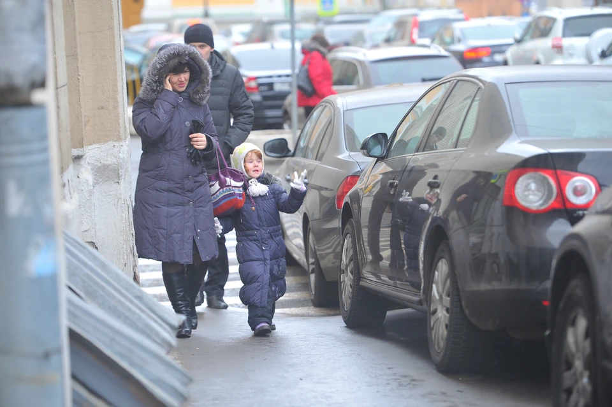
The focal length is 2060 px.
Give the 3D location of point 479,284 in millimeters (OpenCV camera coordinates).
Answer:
(793, 369, 9445)

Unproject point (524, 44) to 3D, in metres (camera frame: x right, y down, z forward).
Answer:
(4.80, -3.48, 45.31)

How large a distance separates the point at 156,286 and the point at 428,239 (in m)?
8.87

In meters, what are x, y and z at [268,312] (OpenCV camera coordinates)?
(-0.26, 0.74, 14.04)

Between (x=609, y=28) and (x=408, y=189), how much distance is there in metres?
29.0

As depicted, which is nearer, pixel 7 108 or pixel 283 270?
pixel 7 108

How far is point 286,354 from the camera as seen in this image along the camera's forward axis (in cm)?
1238

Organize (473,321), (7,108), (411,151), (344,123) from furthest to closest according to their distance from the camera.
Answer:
(344,123), (411,151), (473,321), (7,108)

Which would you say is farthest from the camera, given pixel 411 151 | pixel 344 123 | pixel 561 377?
pixel 344 123

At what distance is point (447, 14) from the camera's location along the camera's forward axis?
210ft

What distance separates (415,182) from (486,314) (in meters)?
2.36

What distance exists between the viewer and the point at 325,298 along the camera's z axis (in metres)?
17.0

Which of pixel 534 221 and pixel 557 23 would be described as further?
pixel 557 23

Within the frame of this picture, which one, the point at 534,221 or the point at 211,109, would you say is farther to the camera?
the point at 211,109

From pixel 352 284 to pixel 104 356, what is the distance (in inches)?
282

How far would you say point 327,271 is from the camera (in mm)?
16172

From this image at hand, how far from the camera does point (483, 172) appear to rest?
9.69m

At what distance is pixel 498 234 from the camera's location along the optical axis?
30.3 feet

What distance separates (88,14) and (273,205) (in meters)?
2.00

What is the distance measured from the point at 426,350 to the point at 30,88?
7042mm

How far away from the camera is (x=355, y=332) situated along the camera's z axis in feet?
46.3

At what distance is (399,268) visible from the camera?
12.4 m

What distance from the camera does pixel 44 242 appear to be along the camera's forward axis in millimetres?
5742
